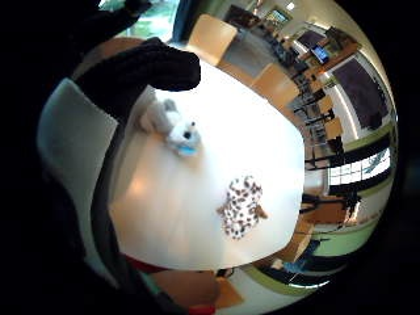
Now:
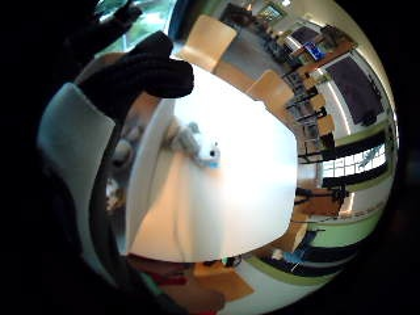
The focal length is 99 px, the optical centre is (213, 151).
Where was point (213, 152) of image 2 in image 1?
[191, 137]
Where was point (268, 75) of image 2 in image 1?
[270, 70]
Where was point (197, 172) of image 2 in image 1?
[176, 163]
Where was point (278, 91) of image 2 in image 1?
[283, 87]
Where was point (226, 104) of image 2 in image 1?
[219, 92]
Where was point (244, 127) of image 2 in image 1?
[240, 118]
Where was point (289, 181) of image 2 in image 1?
[296, 186]
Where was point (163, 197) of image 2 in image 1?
[134, 188]
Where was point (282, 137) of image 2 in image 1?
[289, 136]
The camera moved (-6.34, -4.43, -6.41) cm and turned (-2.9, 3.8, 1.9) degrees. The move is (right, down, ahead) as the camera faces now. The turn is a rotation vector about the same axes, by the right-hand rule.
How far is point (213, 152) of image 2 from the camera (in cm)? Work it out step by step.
In image 1: (191, 137)
Lens distortion: small
With the camera's turn undone = (191, 137) rotated by (2.9, -3.8, -1.9) degrees = (183, 132)
Shift in x = 183 - 213 = -30 px
Pixels from centre = 183 - 213 = -30 px
Depth = (focal length * move right - pixels from centre * move ahead) / shift = (99 * (-6.34) - (-30) * (-6.41)) / (-30) = (-627.66 - 192.3) / (-30) = -819.96 / (-30) = 27.3 cm
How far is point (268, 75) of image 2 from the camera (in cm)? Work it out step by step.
In image 1: (270, 70)
Lens distortion: too large to triangulate
Depth by eye: about 58.8 cm
